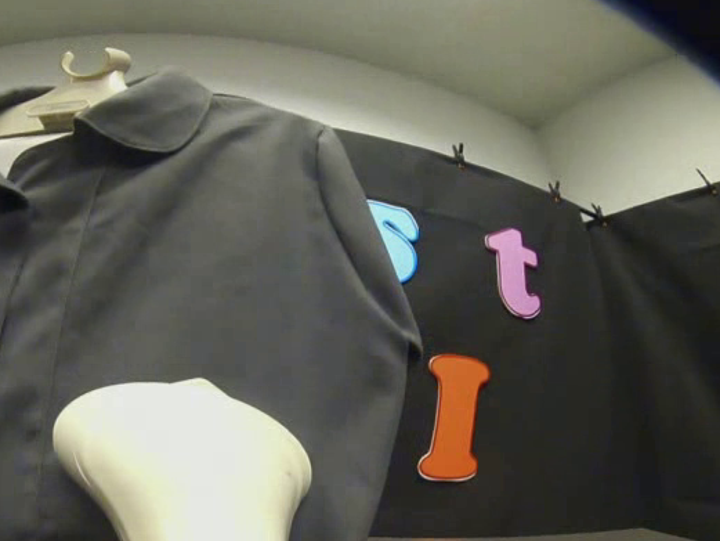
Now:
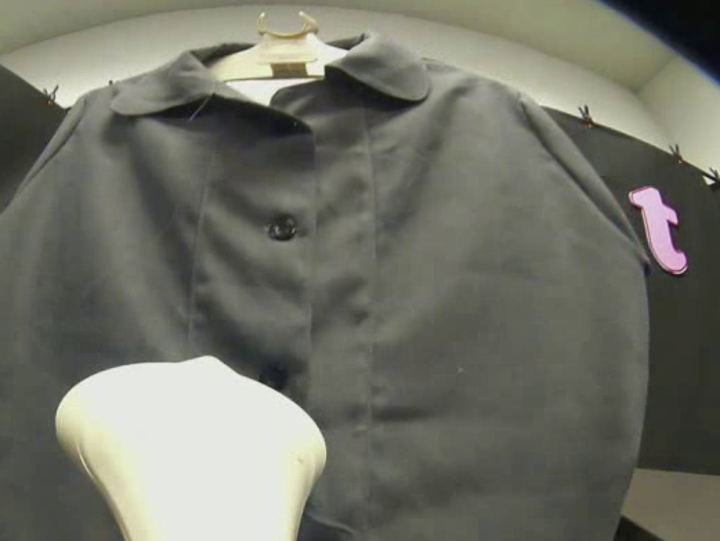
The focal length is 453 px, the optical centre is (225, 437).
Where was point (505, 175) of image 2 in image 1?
[248, 245]
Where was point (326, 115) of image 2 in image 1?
[58, 181]
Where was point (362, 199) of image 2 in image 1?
[57, 290]
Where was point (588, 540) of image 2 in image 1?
out of view
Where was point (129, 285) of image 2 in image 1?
out of view
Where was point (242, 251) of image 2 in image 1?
out of view
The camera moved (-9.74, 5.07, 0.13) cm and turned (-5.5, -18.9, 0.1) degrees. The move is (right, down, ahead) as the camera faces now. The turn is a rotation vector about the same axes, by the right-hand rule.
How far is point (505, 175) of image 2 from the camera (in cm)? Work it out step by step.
Match in image 1: (248, 245)
Lens distortion: too large to triangulate
Estimated depth ≈ 20.6 cm
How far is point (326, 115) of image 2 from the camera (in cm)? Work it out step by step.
Match in image 1: (58, 181)
Lens distortion: too large to triangulate
Estimated depth ≈ 22.9 cm
